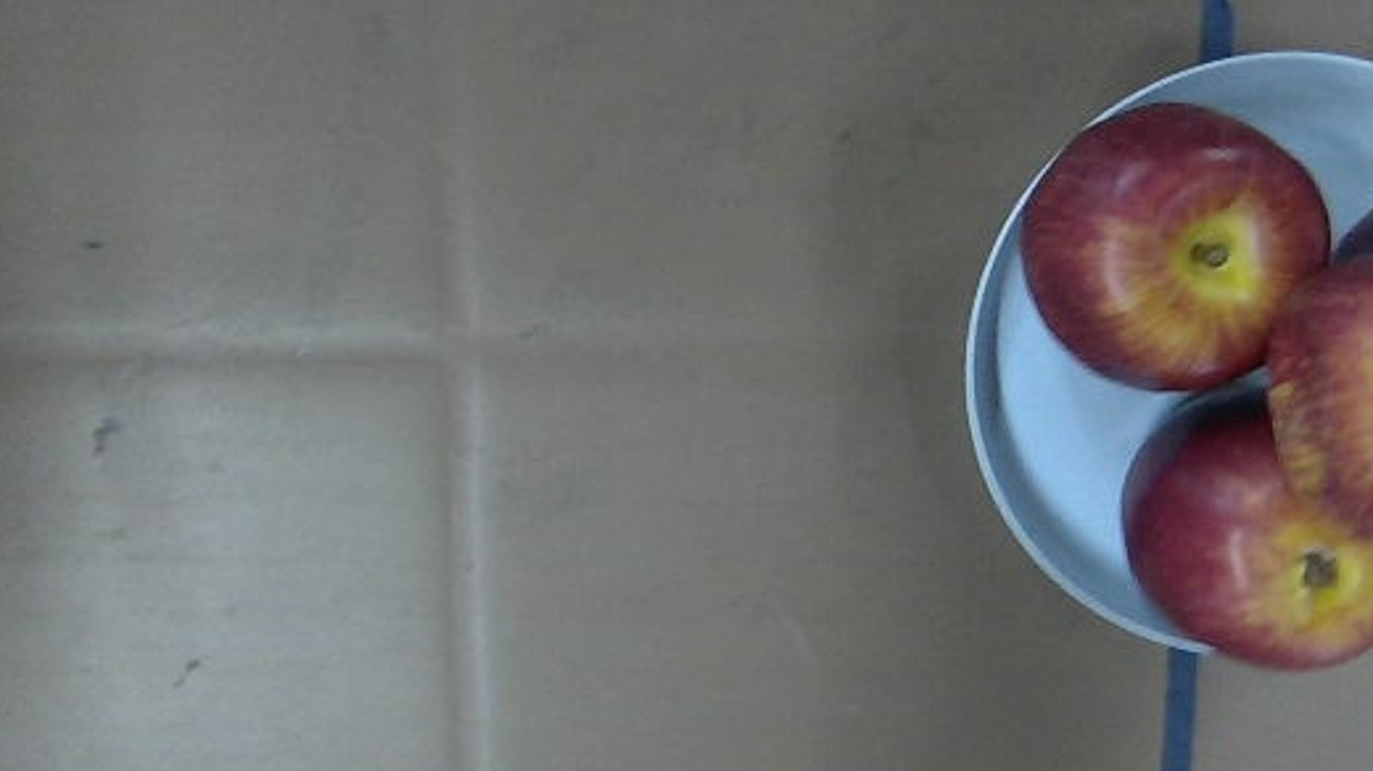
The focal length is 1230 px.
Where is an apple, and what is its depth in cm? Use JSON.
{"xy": [1171, 228], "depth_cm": 30.7}
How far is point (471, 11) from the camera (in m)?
0.38
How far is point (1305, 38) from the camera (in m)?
0.37
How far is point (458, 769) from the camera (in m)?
0.41
